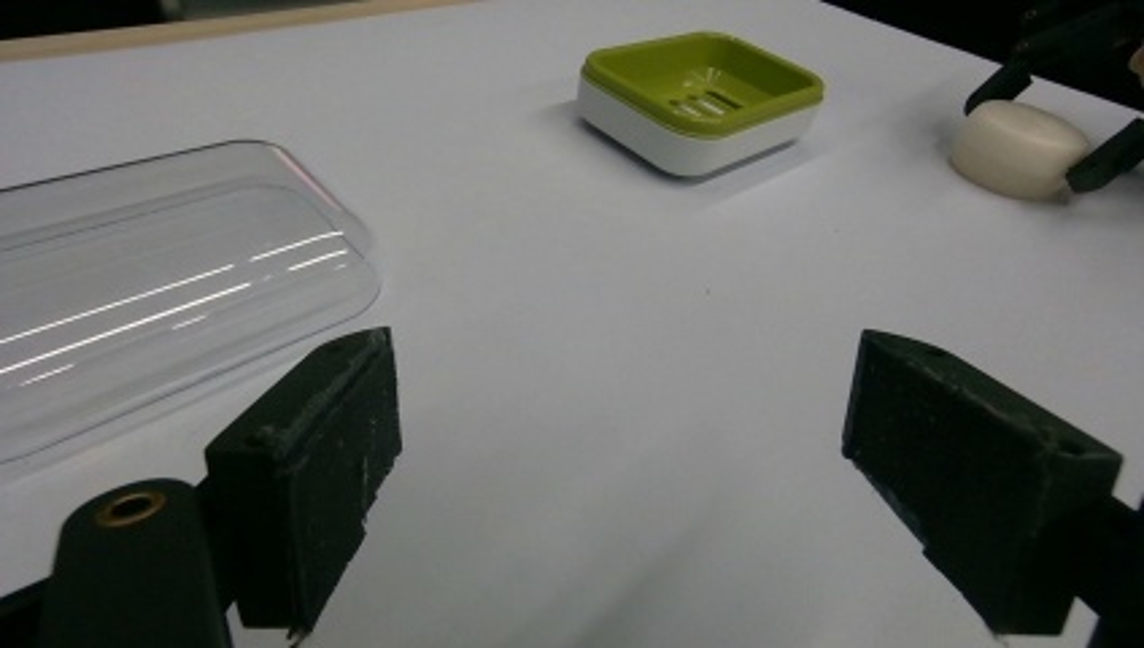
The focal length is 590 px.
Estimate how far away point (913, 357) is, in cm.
8.4
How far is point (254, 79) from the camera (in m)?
0.324
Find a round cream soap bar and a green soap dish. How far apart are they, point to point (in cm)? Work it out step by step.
Round cream soap bar: pixel (1018, 147), depth ≈ 33.7 cm
Green soap dish: pixel (689, 85), depth ≈ 37.5 cm
Difference across the image ≈ 19.1 cm
Depth difference = 37.5 - 33.7 = 3.8 cm
Distance = sqrt(difference across the image^2 + depth difference^2) = sqrt(19.1^2 + 3.8^2) = 19.5 cm
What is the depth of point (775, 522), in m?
0.179
